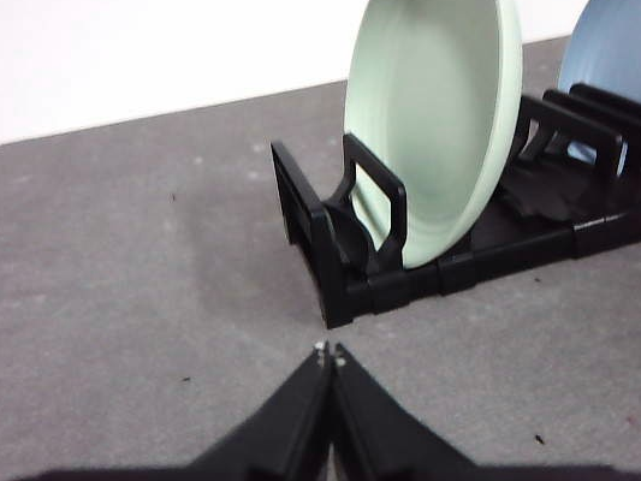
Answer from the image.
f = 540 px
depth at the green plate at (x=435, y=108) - 349mm
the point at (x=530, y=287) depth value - 336mm
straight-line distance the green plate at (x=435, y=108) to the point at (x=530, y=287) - 127mm
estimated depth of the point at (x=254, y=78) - 774mm
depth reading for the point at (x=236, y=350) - 320mm
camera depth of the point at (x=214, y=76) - 758mm
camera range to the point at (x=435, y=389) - 276mm
